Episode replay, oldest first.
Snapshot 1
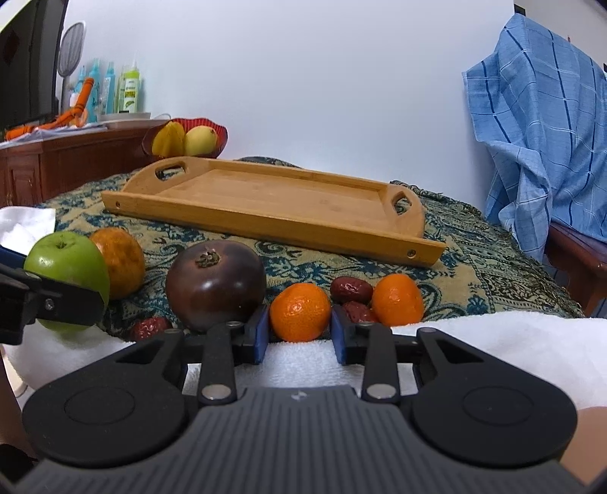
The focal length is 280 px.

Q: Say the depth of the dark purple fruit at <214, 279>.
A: 15.1 cm.
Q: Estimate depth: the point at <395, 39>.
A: 62.4 cm.
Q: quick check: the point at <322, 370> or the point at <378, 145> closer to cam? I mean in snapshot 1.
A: The point at <322, 370>.
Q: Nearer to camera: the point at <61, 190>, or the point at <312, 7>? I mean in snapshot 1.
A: The point at <61, 190>.
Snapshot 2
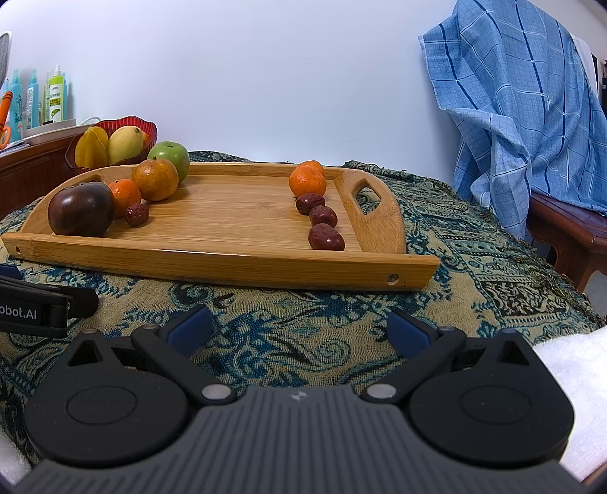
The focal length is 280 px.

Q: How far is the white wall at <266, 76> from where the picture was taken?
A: 62.2 cm.
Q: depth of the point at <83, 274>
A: 17.3 cm.
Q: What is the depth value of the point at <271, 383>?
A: 12.2 cm.
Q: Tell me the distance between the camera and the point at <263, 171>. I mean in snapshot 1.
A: 49.6 cm.
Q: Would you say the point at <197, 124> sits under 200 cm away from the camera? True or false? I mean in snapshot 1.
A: True.
